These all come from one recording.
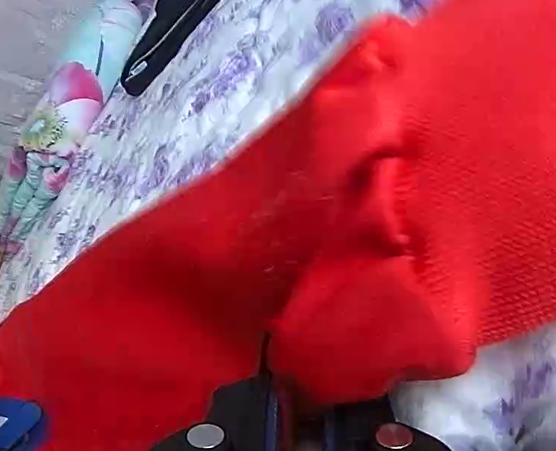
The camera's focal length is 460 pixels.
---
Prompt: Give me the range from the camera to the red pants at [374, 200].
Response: 8.9 cm or so.

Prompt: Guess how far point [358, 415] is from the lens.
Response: Close to 8.3 cm.

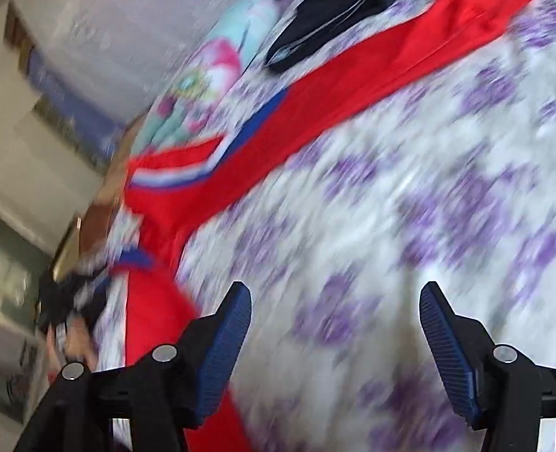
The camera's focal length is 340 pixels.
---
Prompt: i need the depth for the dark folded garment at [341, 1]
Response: The camera is 42.9 cm from the dark folded garment at [341, 1].

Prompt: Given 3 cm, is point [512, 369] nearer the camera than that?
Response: no

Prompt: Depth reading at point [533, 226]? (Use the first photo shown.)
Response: 7.3 cm.

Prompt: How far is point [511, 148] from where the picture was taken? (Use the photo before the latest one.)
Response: The depth is 8.0 cm.

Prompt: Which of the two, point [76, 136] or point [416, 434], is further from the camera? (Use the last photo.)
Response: Point [76, 136] is more distant.

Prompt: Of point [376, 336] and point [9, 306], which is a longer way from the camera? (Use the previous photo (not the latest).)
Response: Point [9, 306], I'd say.

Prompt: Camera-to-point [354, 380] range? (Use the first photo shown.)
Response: Roughly 8.4 cm.

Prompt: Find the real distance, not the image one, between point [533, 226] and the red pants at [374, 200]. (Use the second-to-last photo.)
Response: approx 3.1 cm

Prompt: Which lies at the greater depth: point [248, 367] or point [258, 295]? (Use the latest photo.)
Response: Point [258, 295], I'd say.

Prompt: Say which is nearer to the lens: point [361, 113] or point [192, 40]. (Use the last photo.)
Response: Point [361, 113] is closer to the camera.

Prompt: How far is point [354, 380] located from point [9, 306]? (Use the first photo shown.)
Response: Looks like 74.9 cm.

